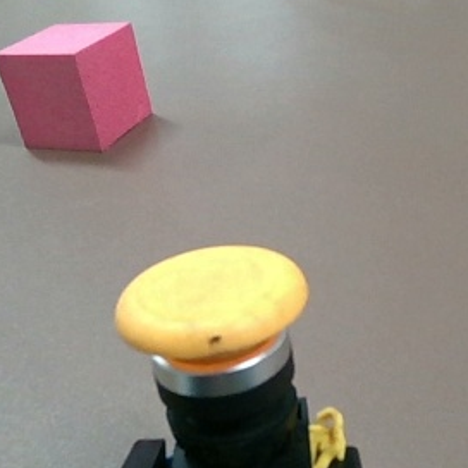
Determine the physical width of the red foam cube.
About 8.0 centimetres.
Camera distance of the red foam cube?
About 36.8 centimetres.
